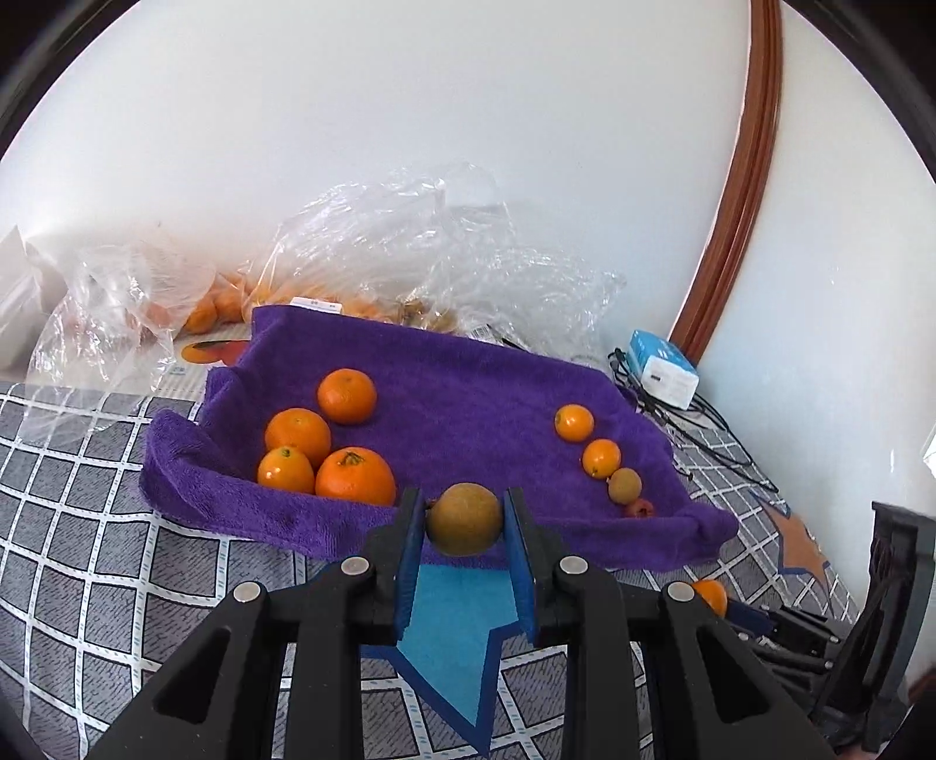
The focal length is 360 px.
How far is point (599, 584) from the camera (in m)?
0.07
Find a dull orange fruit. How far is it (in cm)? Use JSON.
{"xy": [300, 428], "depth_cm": 18.7}
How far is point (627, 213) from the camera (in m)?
0.45
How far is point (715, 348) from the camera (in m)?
0.56
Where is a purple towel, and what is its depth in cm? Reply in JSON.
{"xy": [463, 410], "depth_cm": 29.6}
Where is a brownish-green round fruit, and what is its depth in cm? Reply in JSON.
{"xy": [466, 518], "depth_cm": 10.5}
